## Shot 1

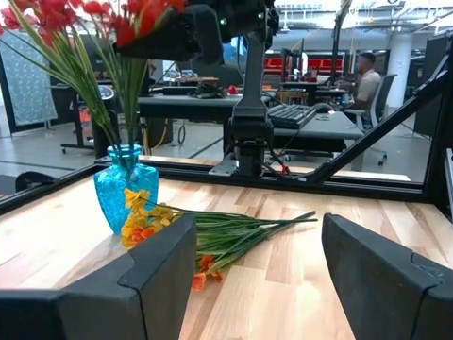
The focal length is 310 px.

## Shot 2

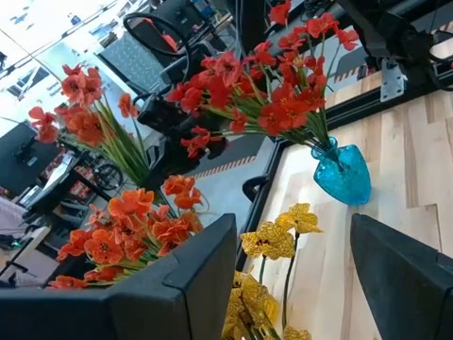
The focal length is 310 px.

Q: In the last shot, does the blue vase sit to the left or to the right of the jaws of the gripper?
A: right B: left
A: A: right
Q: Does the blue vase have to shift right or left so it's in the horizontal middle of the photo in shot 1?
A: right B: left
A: A: right
